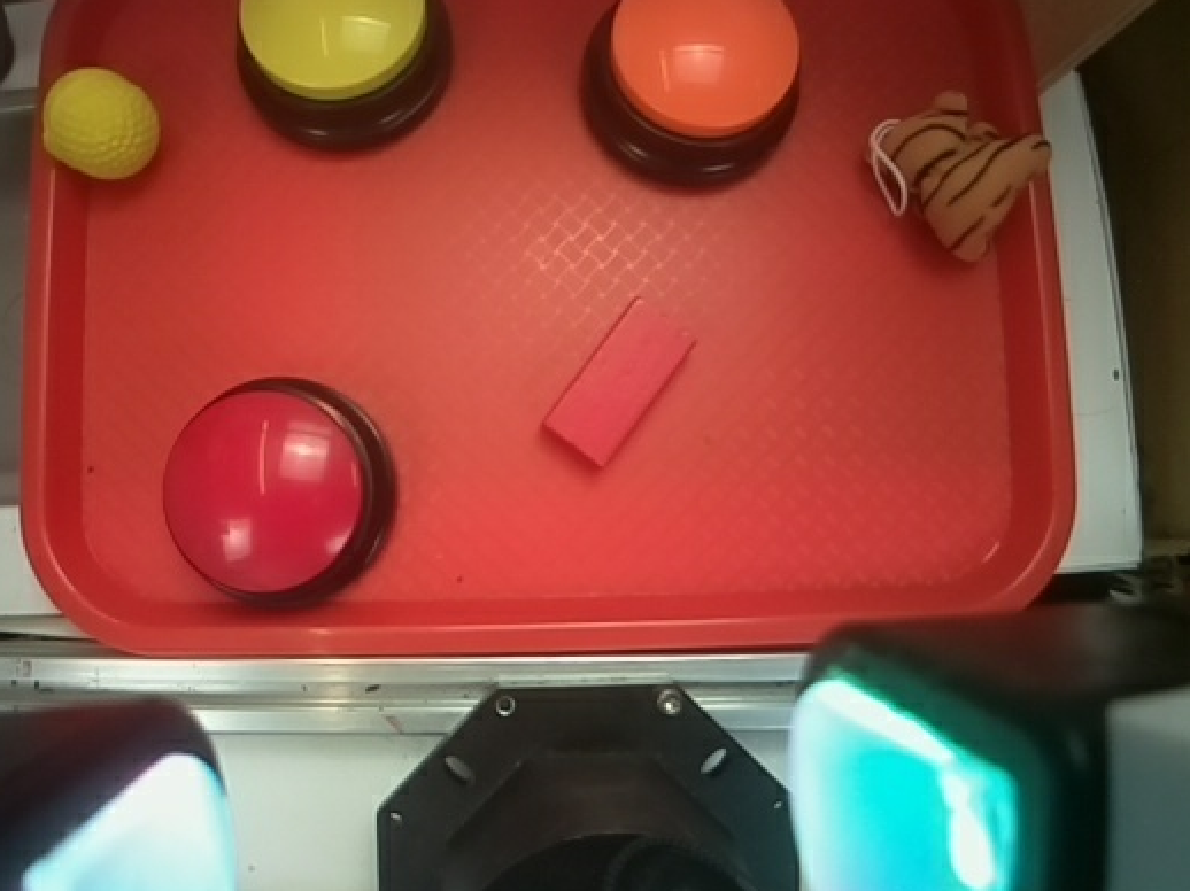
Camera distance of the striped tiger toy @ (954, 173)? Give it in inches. Roughly 10.7 in.
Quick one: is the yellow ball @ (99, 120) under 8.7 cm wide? yes
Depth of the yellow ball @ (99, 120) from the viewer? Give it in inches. I'd say 10.6 in.
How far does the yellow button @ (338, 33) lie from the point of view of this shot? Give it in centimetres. The yellow button @ (338, 33) sits about 26.8 cm away.
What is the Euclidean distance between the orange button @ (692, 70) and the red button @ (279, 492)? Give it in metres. Straight line: 0.210 m.
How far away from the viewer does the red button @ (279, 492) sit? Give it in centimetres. It's 26.1 cm away.
